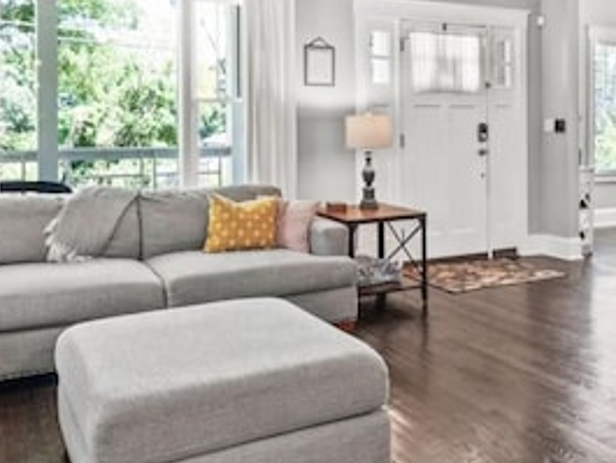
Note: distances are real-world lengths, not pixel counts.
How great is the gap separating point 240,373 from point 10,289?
173 cm

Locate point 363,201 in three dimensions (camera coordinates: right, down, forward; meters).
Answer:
(0.41, -0.24, 5.15)

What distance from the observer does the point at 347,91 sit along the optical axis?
5.60 metres

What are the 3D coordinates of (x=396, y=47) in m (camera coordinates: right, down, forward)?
(0.76, -1.57, 5.84)

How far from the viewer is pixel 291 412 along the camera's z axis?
2.30 m

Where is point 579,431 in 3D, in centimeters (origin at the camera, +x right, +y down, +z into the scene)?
(110, 79, 292)

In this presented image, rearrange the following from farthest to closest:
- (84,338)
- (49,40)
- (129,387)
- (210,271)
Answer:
(49,40) → (210,271) → (84,338) → (129,387)

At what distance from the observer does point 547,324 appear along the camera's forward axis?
14.4ft

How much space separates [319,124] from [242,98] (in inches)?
26.9

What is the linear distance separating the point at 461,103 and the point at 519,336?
269cm

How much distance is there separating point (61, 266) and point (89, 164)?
119 centimetres

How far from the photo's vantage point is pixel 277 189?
485cm

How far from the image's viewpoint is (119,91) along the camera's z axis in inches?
193

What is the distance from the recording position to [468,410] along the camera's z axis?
318 cm

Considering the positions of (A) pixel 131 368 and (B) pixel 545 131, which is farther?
(B) pixel 545 131

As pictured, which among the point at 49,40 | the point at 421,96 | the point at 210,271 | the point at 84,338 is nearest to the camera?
the point at 84,338

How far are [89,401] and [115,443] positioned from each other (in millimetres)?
176

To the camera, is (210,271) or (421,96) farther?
(421,96)

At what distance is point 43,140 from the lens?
15.6 ft

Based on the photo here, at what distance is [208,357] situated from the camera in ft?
7.85

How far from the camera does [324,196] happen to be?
18.3 ft

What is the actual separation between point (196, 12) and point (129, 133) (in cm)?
100

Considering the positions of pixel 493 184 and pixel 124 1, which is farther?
pixel 493 184
